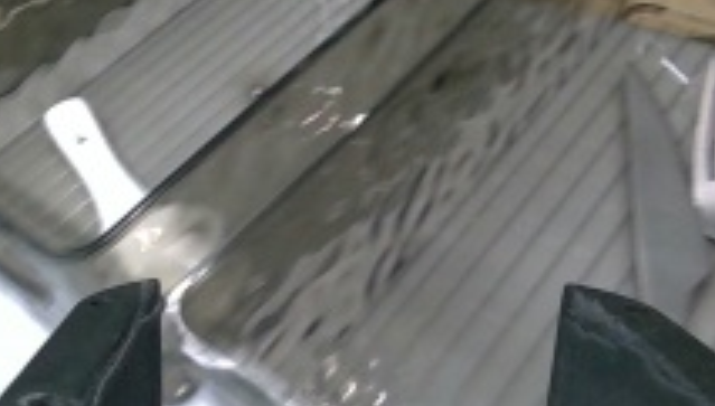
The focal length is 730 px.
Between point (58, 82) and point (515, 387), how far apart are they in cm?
23.1

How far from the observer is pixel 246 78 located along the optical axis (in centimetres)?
31.0

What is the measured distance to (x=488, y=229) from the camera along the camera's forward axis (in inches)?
9.75

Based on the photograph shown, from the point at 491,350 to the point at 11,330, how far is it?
0.158 m

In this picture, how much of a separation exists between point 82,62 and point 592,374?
28.8 centimetres

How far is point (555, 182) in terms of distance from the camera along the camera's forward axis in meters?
0.260

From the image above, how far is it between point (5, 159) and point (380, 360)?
18.1 centimetres

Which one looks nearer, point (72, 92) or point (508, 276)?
point (508, 276)

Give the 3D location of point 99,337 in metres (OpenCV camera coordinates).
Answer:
(-0.030, 0.015, 0.080)

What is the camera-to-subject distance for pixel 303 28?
0.330 meters

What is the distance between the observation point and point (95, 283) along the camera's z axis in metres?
0.160

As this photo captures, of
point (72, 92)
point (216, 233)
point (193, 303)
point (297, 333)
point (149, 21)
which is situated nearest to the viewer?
point (193, 303)

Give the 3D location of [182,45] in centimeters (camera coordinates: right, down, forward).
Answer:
(-7.9, -7.1, 33.2)

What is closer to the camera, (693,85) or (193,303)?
(193,303)

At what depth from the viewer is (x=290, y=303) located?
0.188 m

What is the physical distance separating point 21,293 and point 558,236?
0.580 ft

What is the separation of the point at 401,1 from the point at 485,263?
85 mm

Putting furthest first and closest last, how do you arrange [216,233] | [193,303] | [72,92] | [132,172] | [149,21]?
[149,21], [72,92], [132,172], [216,233], [193,303]

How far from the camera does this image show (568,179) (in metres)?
0.260

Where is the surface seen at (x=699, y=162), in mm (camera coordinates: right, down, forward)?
(114, -13, 260)

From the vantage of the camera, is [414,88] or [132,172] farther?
[132,172]

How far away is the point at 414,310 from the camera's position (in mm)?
229

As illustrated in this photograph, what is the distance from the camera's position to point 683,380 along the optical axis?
7.5cm
